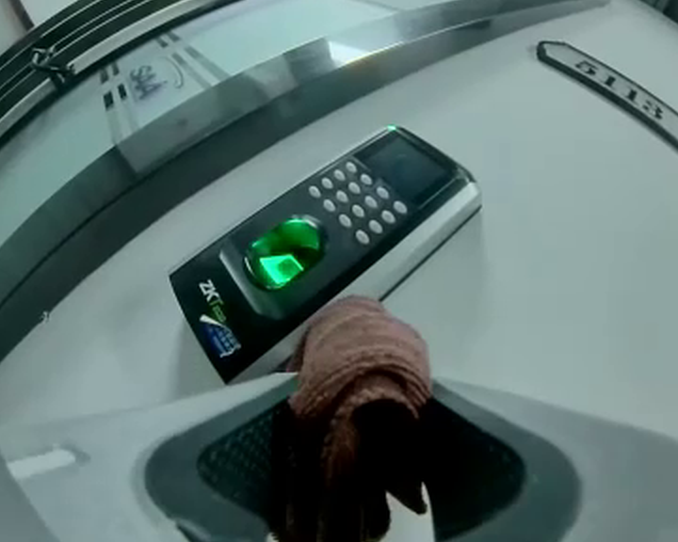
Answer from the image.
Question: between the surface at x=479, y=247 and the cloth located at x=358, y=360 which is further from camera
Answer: The surface at x=479, y=247.

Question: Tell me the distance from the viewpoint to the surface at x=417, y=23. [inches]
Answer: 9.9 in.

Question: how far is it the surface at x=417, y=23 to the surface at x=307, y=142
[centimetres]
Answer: 21.3 cm.

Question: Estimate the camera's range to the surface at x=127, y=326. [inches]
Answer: 7.0 in.

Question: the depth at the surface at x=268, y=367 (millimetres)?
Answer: 133 mm.

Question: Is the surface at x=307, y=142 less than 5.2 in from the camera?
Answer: No.

